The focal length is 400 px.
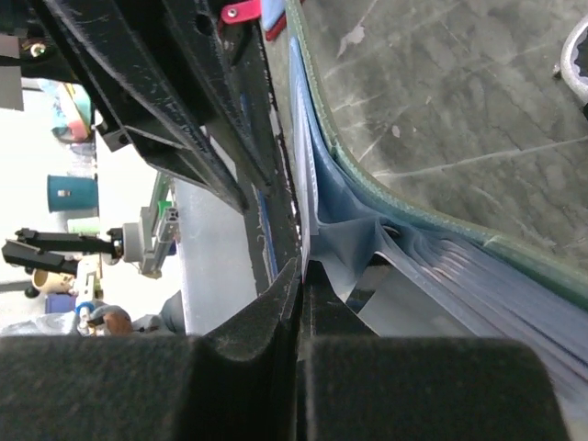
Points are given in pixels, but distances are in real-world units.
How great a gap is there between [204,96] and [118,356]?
0.555 ft

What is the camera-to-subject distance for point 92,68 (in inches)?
7.32

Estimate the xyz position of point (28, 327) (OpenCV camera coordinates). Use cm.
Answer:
(-81.3, 32.8, 127.0)

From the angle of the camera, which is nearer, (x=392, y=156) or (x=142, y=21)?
(x=142, y=21)

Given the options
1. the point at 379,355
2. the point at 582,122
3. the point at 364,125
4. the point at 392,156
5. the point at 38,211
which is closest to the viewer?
the point at 379,355

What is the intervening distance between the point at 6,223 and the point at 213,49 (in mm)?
2933

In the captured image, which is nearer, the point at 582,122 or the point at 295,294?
the point at 295,294

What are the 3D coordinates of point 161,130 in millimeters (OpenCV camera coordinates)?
(-64, -44, 197)

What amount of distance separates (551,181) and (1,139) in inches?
129.81

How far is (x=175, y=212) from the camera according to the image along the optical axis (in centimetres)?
85.9

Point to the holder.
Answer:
[438, 257]

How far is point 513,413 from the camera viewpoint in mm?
28

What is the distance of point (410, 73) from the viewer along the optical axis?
0.22m

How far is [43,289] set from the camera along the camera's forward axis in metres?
2.49

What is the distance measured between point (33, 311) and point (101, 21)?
9.125 feet

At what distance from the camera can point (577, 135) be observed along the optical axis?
0.455 feet

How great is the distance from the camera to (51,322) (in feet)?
4.23

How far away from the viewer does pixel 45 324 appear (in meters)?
1.29
